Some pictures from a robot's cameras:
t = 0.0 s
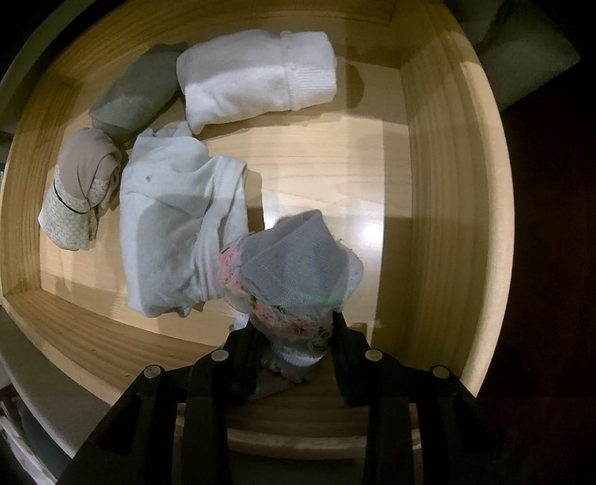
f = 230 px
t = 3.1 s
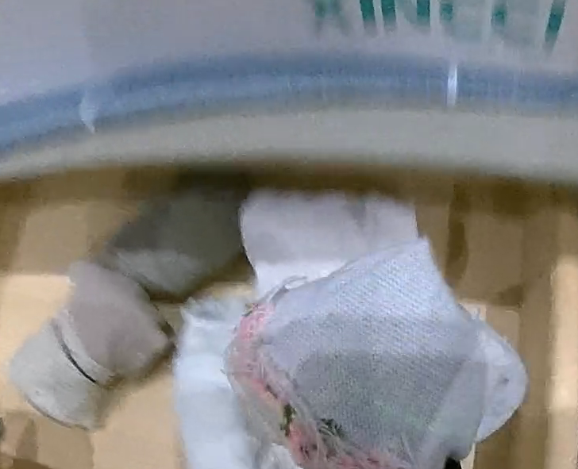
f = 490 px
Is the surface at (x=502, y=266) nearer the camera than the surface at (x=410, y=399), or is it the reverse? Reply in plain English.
That's the surface at (x=410, y=399).
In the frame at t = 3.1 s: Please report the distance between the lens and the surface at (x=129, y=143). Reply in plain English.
It's 18.2 cm away.
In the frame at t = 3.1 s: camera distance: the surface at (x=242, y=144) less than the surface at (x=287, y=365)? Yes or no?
No
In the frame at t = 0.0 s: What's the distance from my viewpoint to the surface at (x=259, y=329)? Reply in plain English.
The depth is 9.3 cm.
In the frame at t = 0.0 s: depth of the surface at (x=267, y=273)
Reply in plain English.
I'd say 9.4 cm.
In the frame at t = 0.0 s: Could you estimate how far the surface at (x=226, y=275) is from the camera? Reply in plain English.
The camera is 10.1 cm from the surface at (x=226, y=275).
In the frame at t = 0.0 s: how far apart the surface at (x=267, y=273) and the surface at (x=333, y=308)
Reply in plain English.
That's roughly 3.3 cm.
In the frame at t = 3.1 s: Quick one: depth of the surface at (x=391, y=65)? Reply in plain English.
The depth is 16.2 cm.
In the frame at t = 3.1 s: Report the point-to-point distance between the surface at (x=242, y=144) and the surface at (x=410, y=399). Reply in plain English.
About 10.7 cm.
